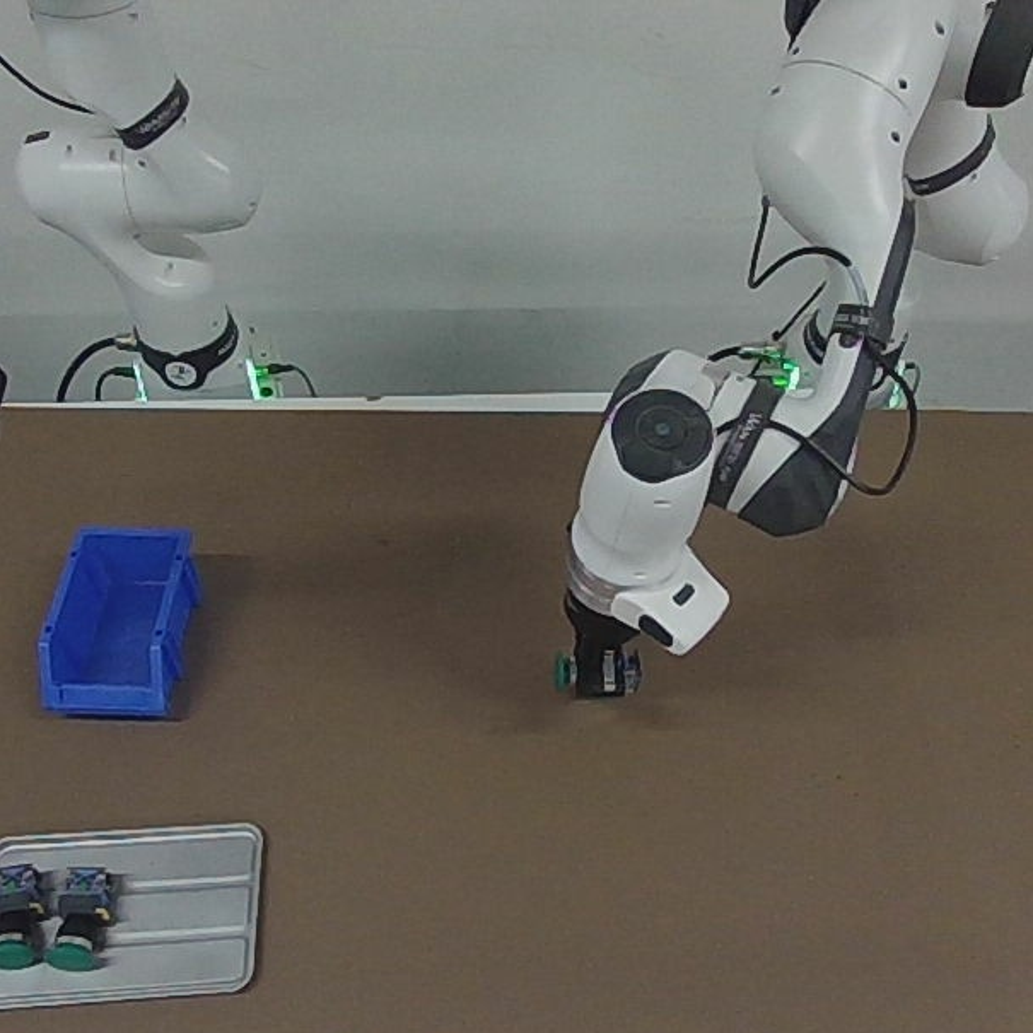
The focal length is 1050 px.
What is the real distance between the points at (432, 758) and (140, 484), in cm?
48.3
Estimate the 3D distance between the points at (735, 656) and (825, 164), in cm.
47.3
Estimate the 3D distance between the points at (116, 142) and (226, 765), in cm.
64.4
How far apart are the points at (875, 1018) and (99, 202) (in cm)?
107.5
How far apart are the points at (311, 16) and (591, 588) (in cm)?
110.5
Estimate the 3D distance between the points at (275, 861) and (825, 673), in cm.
55.3
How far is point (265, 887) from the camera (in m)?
0.900
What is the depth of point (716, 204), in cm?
173.3
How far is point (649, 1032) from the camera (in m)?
0.839
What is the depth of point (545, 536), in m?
1.135
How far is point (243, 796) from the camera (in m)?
0.951
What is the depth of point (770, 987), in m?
0.861
